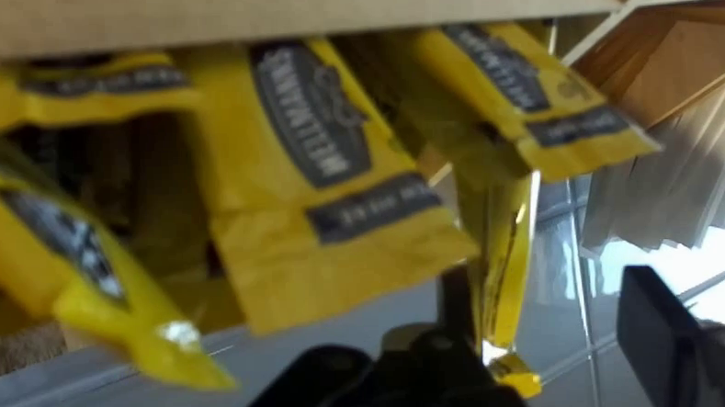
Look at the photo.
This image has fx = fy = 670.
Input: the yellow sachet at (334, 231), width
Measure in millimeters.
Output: 26 millimeters
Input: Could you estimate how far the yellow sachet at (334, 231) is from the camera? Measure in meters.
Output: 0.082 meters
